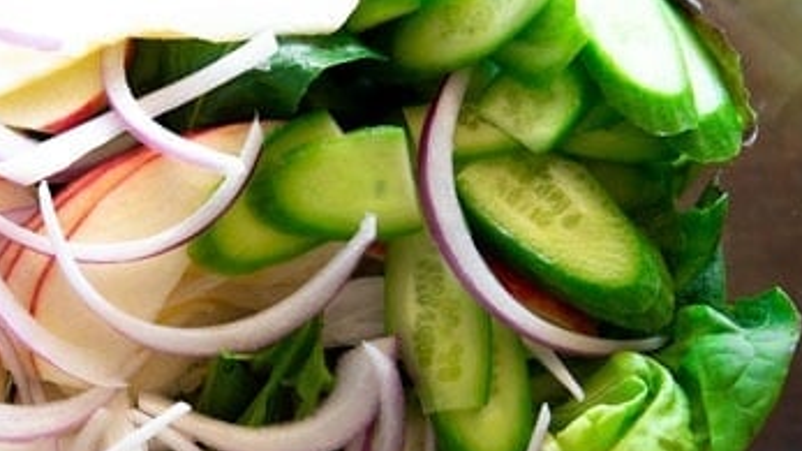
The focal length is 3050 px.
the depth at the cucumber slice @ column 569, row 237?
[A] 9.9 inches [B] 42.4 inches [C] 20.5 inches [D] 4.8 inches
[C]
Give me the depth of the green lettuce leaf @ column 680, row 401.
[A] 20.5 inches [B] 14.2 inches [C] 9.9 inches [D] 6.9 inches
[A]
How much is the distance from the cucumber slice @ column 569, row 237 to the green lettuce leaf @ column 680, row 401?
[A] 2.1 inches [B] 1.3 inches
[B]
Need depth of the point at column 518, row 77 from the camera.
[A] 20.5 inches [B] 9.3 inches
[A]
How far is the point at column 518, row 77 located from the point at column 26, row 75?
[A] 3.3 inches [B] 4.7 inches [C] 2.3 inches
[A]
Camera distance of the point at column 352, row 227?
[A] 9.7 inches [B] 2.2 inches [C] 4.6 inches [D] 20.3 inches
[D]
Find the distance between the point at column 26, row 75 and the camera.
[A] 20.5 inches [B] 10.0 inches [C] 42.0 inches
[A]
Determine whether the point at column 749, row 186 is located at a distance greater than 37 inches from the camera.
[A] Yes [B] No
[B]
